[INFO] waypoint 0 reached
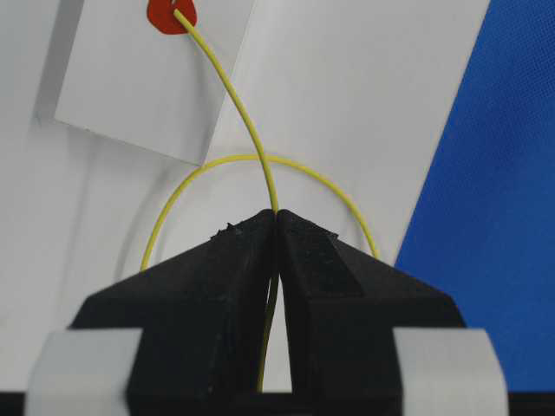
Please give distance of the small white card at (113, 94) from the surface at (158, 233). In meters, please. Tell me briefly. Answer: Approximately 0.057 metres.
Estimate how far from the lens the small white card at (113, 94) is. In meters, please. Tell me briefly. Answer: It's 0.191 metres away.
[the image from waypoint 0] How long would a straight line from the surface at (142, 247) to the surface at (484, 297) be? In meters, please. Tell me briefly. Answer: approx 0.148 metres
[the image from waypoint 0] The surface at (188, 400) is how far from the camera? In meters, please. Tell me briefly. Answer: I'd estimate 0.061 metres.
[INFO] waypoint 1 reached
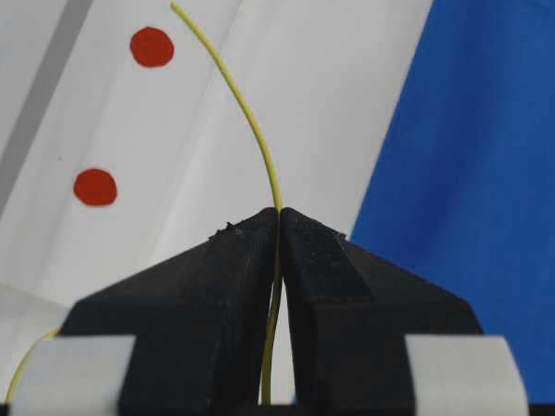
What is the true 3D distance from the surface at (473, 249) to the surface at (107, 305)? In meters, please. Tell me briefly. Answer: About 0.247 metres, straight-line.
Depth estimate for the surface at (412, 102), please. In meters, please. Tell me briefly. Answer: Somewhere near 0.287 metres.
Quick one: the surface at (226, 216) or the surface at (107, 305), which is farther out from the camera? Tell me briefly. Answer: The surface at (226, 216) is farther.
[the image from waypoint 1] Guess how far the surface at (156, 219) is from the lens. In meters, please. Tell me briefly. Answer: Around 0.255 metres.
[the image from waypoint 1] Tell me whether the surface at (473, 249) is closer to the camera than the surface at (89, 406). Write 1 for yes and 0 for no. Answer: 0
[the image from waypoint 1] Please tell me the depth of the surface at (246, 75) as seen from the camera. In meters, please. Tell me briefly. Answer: It's about 0.265 metres away.
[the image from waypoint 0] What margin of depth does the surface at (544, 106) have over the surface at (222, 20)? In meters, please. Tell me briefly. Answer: by 0.040 metres
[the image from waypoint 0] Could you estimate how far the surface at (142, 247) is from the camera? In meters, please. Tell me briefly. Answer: Close to 0.218 metres.
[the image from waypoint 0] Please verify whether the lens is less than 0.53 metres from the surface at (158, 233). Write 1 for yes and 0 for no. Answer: 1
